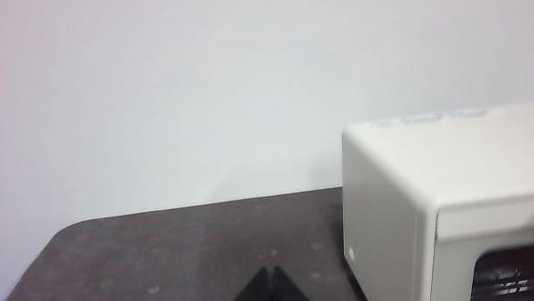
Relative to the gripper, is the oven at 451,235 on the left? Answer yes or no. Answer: No.
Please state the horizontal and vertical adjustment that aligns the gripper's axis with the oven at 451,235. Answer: 12.3 centimeters to the right, 6.2 centimeters down.
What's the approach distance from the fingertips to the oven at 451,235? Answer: Approximately 14.3 centimeters.
